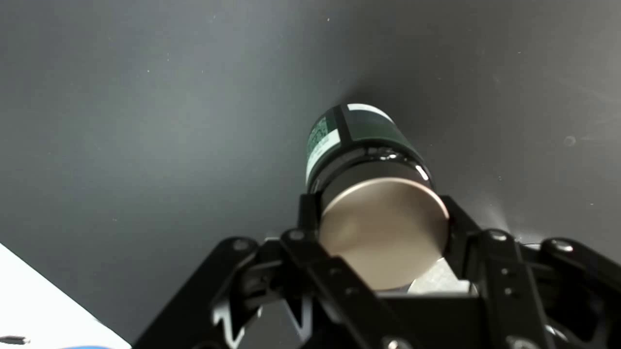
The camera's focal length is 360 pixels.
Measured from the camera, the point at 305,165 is 33.0 centimetres away.
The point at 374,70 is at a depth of 29.6 centimetres.
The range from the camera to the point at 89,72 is 30.1 centimetres.
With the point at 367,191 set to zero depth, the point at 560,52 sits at 14.8 centimetres.
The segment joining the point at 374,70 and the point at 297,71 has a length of 6.4 centimetres.
